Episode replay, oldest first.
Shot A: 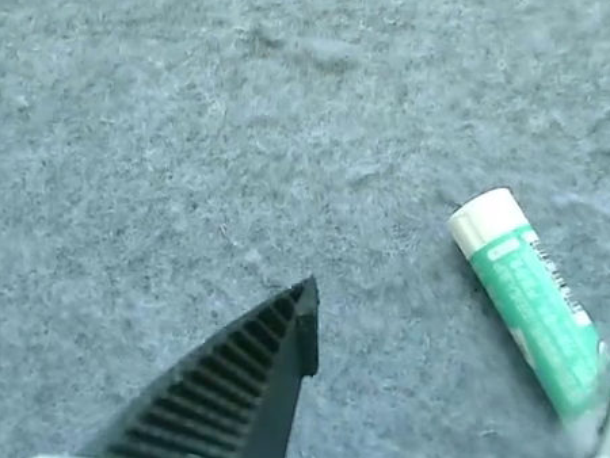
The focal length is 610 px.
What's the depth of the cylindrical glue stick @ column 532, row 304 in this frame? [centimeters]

15.8 cm

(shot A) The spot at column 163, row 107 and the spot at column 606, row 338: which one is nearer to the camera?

The spot at column 606, row 338

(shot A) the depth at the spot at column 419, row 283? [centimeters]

18.3 cm

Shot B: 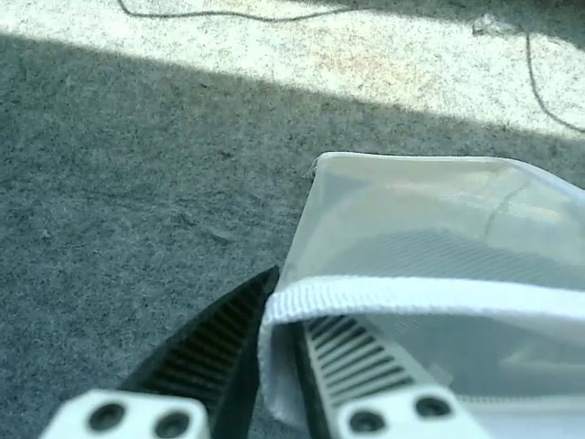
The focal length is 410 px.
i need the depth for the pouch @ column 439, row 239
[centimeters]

26.4 cm

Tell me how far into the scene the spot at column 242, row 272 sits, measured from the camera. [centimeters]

28.0 cm

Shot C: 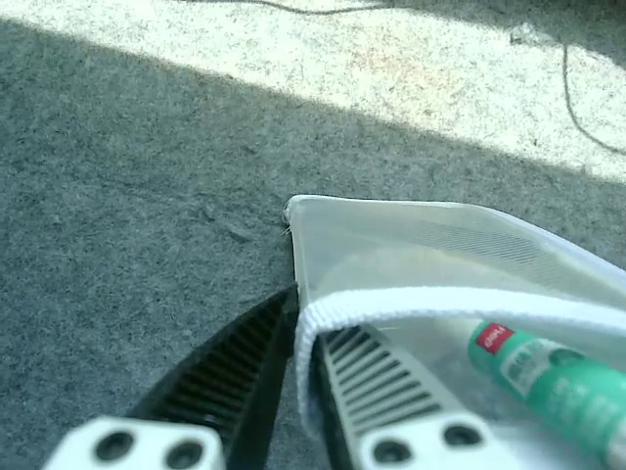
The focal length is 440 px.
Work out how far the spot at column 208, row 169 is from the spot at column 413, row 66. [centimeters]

16.3 cm

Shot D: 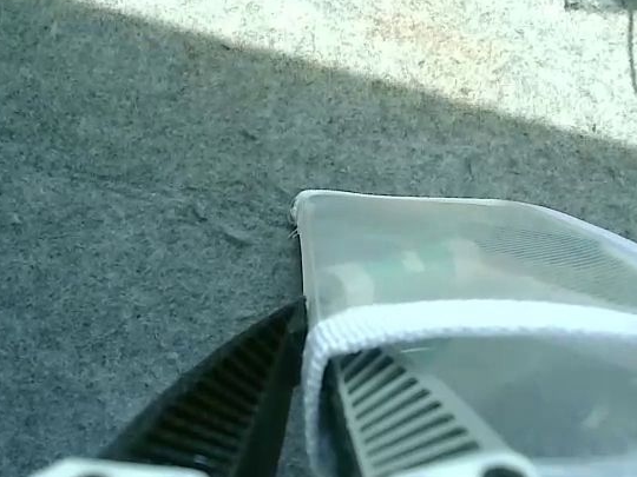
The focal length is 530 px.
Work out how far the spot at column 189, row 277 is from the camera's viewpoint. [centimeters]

29.6 cm

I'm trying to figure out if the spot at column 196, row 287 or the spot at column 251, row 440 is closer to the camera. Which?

The spot at column 251, row 440

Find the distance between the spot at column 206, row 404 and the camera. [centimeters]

9.9 cm

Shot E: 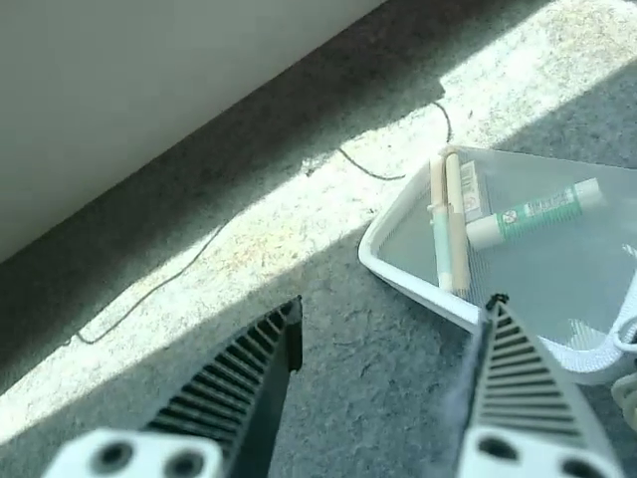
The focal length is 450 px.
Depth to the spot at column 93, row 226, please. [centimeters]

49.0 cm

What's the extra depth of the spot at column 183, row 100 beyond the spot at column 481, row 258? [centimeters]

11.9 cm

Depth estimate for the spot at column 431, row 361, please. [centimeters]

33.3 cm

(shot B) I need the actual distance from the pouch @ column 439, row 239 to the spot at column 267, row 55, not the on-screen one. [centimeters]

17.6 cm

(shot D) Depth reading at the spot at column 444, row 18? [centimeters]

31.8 cm

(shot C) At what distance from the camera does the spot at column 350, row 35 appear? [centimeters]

31.9 cm

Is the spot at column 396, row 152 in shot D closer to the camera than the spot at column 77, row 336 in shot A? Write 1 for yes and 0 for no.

0

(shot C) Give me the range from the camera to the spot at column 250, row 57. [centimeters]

31.5 cm

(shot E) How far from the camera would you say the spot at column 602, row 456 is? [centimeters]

7.1 cm

